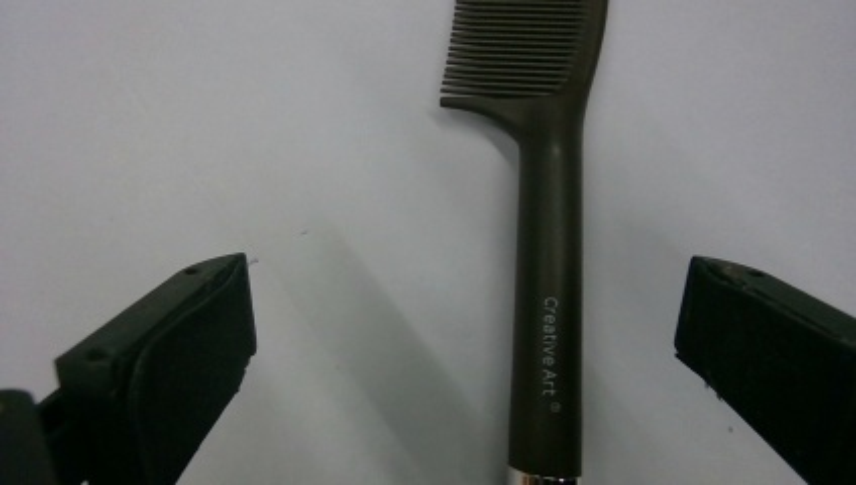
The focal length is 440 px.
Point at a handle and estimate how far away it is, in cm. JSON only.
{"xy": [546, 449], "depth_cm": 10.9}
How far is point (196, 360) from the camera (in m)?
0.068
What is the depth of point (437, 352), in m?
0.132
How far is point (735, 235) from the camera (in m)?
0.139
